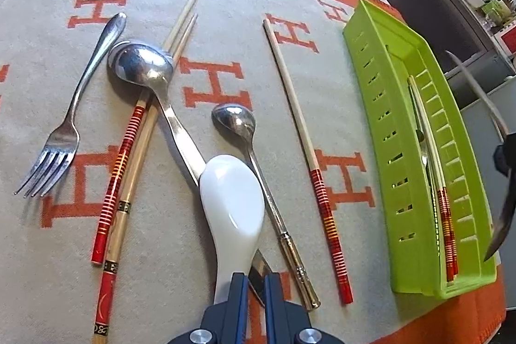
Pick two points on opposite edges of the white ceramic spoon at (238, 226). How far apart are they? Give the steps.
True size: about 2.5 cm
Endpoints: (210, 230), (262, 223)
Apparent size = sqrt((262 - 210)^2 + (230 - 223)^2) = 52 px
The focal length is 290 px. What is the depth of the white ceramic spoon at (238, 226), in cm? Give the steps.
Depth = focal length * true size / apparent size = 290 * 2.5 / 52 = 13.9 cm
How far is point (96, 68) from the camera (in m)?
0.150
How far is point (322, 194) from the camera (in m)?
0.183
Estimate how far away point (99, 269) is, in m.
0.123
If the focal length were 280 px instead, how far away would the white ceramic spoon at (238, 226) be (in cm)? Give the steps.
Depth = focal length * true size / apparent size = 280 * 2.5 / 52 = 13.5 cm
